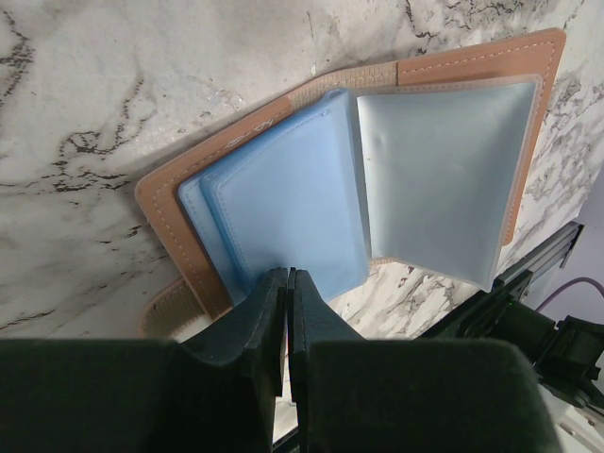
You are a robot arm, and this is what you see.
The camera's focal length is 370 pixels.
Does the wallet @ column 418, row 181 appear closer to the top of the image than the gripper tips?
Yes
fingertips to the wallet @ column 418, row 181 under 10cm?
Yes
